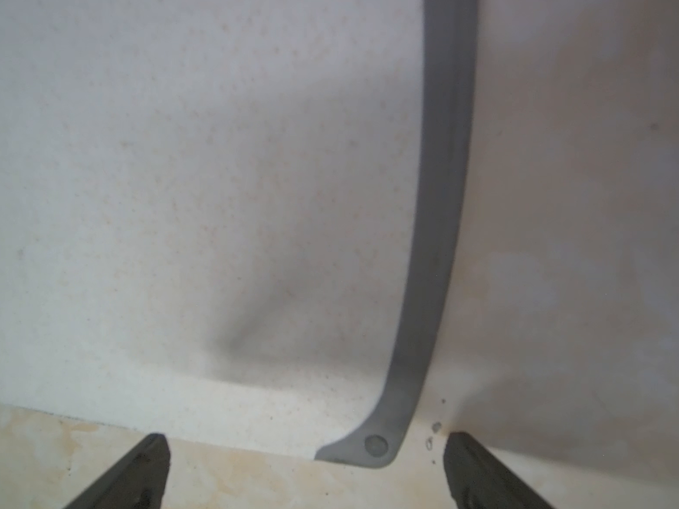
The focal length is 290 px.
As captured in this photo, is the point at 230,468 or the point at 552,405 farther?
the point at 230,468

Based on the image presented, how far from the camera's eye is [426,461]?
0.347 feet

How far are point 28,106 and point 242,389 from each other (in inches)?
4.49

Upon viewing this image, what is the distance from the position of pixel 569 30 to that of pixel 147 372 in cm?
16.2

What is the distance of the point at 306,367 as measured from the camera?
10.0 centimetres

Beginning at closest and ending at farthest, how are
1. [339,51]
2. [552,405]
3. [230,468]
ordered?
[339,51] → [552,405] → [230,468]

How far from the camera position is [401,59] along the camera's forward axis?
2.84 inches

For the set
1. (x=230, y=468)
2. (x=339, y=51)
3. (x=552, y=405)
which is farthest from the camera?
(x=230, y=468)

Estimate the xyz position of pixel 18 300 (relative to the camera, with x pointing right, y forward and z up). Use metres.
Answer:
(-0.135, 0.107, -0.018)

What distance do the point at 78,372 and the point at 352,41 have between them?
0.158m

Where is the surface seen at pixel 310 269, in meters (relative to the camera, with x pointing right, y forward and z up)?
(-0.009, 0.090, -0.005)

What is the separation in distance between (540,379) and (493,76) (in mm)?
79

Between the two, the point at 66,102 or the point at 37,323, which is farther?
the point at 37,323

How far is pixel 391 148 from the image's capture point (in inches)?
3.08

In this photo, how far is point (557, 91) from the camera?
0.074 metres

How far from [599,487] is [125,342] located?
170 millimetres

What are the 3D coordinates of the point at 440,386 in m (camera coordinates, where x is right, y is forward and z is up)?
(0.032, 0.097, -0.040)

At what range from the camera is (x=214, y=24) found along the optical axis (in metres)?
0.073

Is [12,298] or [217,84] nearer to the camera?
[217,84]

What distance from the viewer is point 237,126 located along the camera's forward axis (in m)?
0.080

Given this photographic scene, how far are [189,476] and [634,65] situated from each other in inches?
7.87

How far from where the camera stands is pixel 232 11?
7.2 cm

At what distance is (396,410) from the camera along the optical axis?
10.0cm
